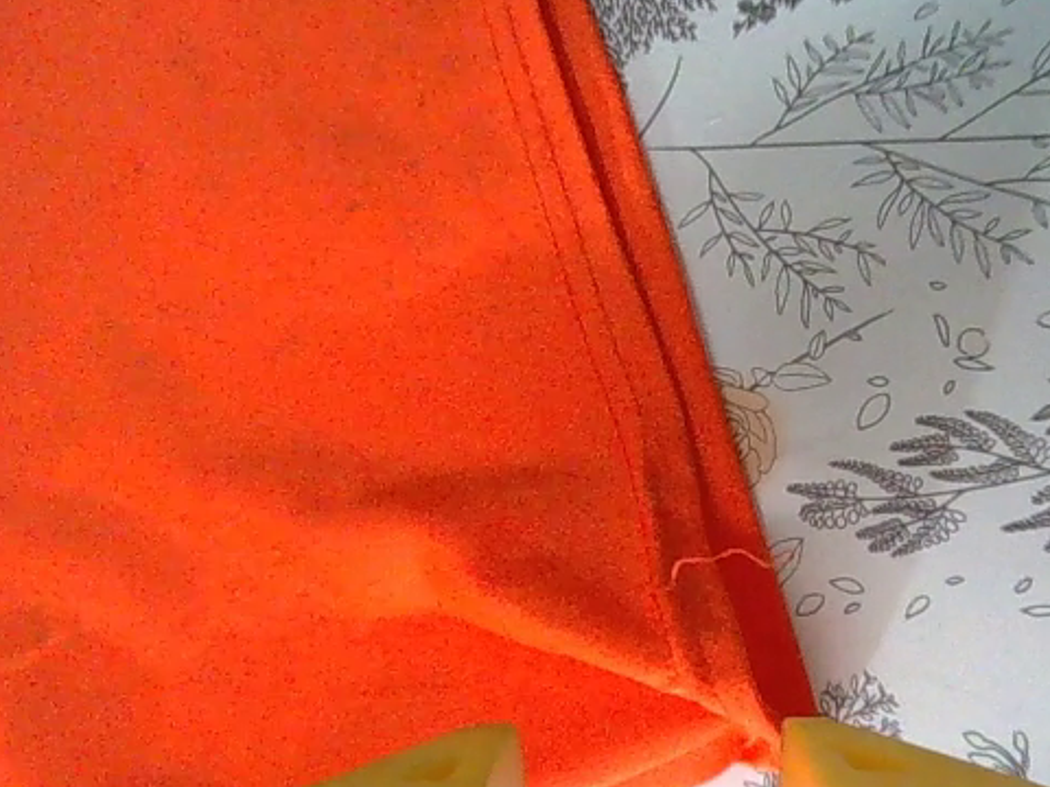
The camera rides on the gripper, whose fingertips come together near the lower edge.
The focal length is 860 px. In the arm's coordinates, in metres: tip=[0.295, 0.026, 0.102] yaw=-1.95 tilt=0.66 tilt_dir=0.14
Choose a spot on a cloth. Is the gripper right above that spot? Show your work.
Cloth: pixel (340, 451)
Spot straight below the gripper: (802, 658)
Gap right in the image ≈ -0.117 m
Gap up in the image ≈ 0.049 m
Image right, in the arm's axes = (cos(yaw), sin(yaw)) = (cos(-1.95), sin(-1.95)) = (-0.370, -0.929)
Image up, in the arm's axes = (-sin(yaw), cos(yaw)) = (0.929, -0.370)
Move = gap right × image right + gap up × image up = -0.117 × (-0.370, -0.929) + 0.049 × (0.929, -0.370) = (0.089, 0.091) m
Goal = tip + move = (0.295, 0.026) + (0.089, 0.091) = (0.384, 0.117) m
Length of the move = √(0.089² + 0.091²) = 0.127 m
Lined up (within 0.02 m)? 0.127 ≥ 0.02, so no
